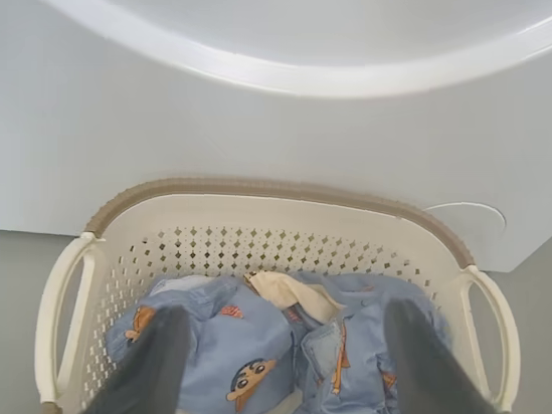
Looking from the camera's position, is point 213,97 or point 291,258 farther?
point 291,258

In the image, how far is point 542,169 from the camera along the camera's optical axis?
1.273 ft

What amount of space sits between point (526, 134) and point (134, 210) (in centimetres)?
28.9

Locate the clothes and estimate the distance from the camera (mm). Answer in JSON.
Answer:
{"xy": [260, 360], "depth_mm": 362}

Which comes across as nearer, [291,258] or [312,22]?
[312,22]

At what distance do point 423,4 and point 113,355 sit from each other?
0.309 meters

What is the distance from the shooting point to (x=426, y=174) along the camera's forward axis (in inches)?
15.52

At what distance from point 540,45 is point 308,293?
253mm

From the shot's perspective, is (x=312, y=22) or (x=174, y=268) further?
(x=174, y=268)

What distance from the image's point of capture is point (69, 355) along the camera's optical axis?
0.305 m

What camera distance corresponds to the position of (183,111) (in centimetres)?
33.6

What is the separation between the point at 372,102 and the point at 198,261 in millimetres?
205

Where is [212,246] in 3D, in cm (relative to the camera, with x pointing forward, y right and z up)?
(42.8, -5.4, -3.3)

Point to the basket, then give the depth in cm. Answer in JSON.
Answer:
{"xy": [260, 190], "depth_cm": 39.2}

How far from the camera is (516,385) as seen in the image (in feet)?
1.034

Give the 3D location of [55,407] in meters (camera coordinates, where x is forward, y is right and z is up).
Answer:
(0.272, -0.119, -0.109)

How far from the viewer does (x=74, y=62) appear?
303 millimetres

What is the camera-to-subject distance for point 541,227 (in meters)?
0.460

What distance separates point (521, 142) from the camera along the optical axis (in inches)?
14.33
